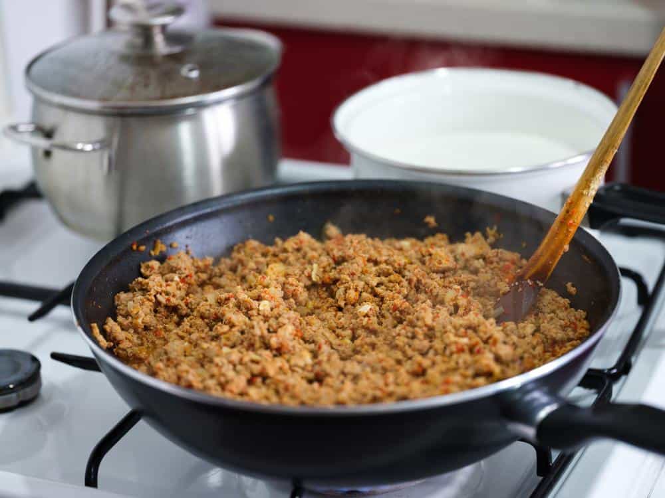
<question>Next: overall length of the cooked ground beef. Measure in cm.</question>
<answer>27.0 cm.</answer>
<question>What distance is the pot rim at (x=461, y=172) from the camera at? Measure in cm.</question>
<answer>76.4 cm.</answer>
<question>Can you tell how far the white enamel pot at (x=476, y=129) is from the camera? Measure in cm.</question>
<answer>93.0 cm.</answer>
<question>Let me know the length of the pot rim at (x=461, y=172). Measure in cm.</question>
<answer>18.0 cm.</answer>
